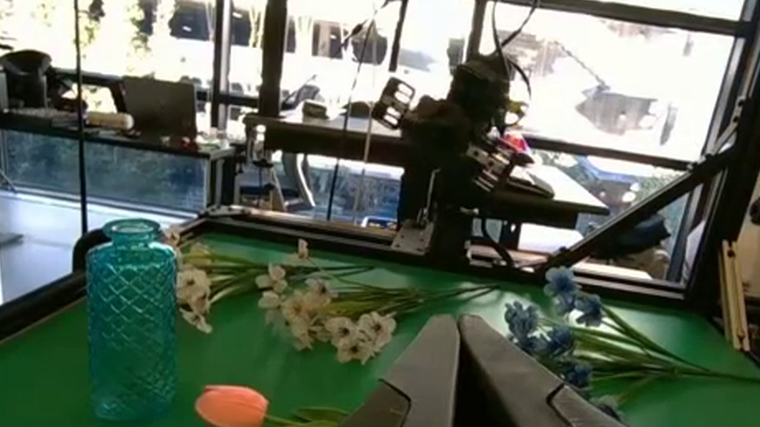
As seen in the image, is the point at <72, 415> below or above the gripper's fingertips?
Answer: below
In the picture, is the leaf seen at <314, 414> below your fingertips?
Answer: yes
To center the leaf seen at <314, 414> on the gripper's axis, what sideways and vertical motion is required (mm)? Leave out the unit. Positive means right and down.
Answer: (-82, 200)
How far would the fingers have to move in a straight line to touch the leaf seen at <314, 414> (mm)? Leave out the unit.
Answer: 319
